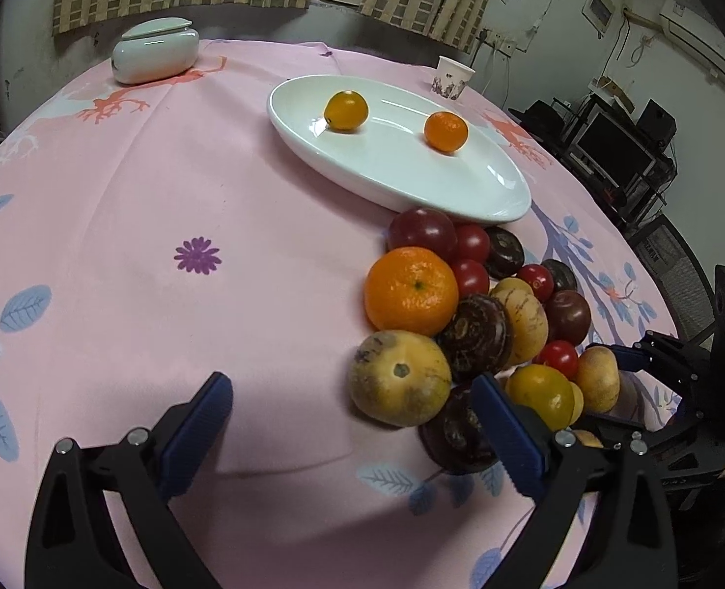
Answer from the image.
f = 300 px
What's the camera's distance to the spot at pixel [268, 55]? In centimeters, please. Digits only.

37.6

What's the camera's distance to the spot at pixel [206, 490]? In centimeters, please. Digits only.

8.2

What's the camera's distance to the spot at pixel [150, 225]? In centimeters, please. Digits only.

13.8

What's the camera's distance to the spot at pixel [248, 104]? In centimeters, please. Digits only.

24.9

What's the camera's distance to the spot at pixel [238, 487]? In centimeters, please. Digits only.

8.8

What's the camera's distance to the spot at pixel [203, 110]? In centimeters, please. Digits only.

22.3

